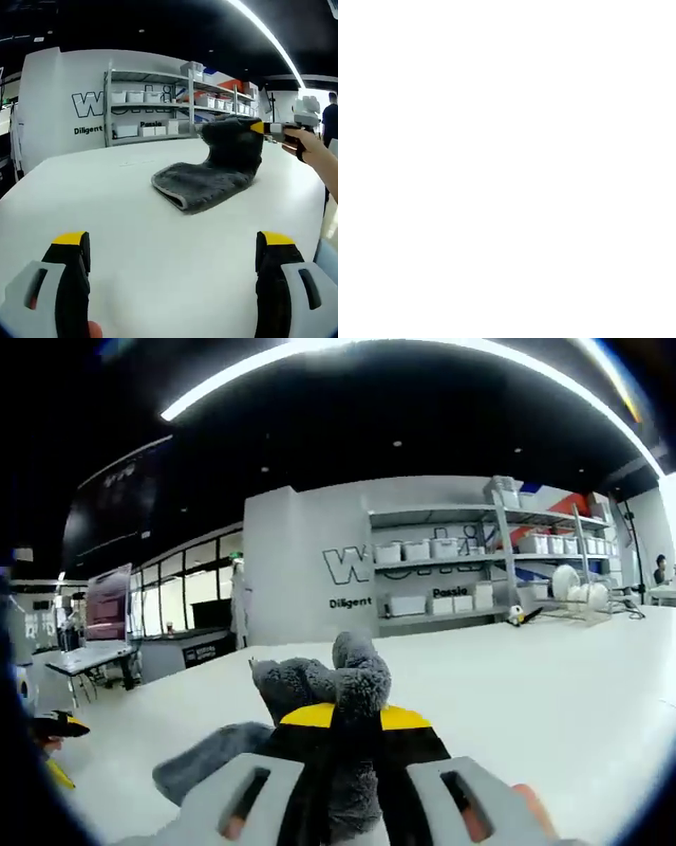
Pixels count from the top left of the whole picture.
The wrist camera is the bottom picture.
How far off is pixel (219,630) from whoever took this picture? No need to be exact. approximately 2.4 m
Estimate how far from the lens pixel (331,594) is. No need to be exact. approximately 2.8 m
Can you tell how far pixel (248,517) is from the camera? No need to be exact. approximately 2.8 m
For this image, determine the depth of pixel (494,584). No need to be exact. approximately 2.4 m
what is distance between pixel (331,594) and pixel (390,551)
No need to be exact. approximately 1.0 m
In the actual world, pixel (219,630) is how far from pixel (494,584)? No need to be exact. approximately 3.5 m
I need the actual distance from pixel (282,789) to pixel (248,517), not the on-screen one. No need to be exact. approximately 3.3 m
